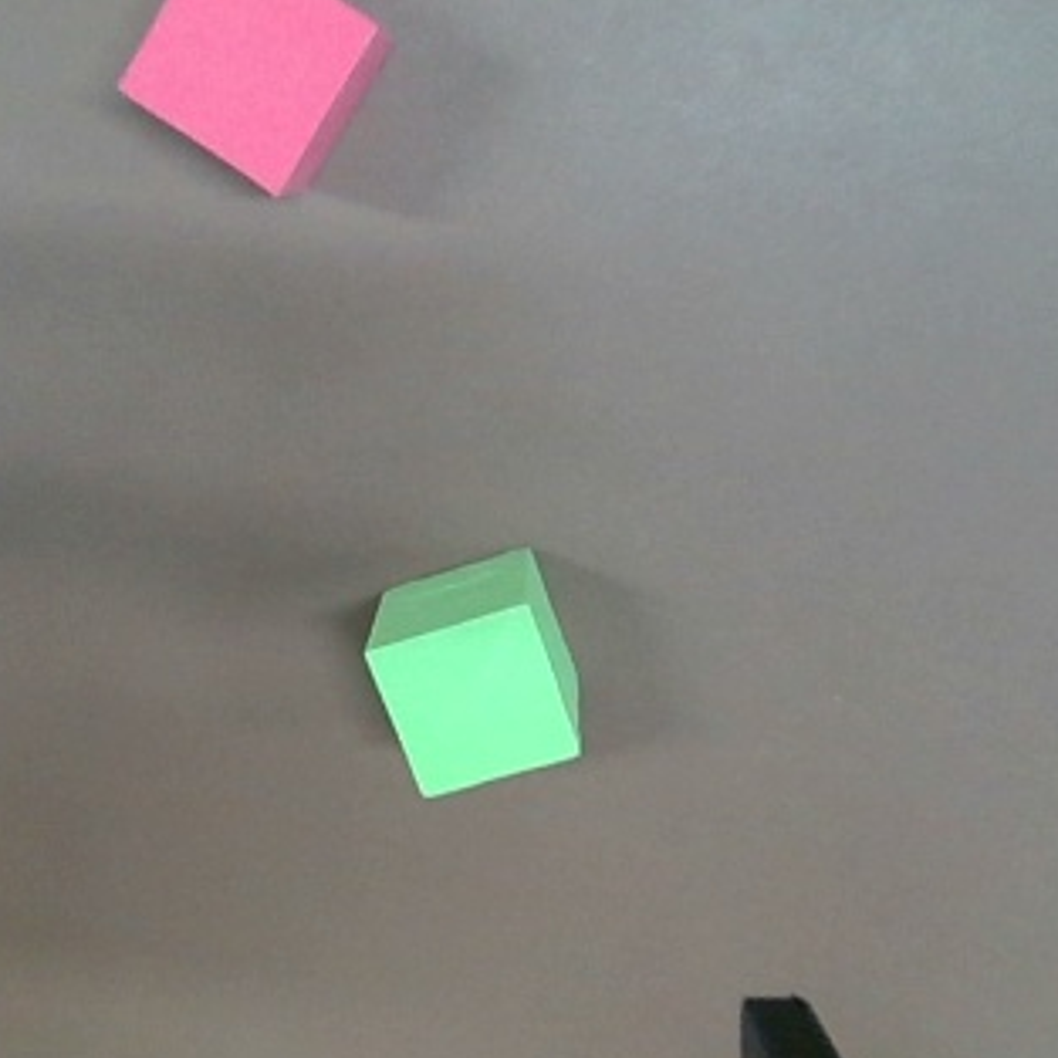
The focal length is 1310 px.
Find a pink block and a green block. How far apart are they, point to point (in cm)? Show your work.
Pink block: pixel (255, 62), depth ≈ 39.8 cm
Green block: pixel (464, 654), depth ≈ 44.6 cm
Difference across the image ≈ 19.5 cm
Depth difference = 44.6 - 39.8 = 4.8 cm
Total distance = √(difference across the image² + depth difference²) = √(19.5² + 4.8²) = 20.1 cm
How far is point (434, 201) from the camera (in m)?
0.460
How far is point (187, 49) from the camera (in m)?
0.398
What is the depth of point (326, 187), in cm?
46.3
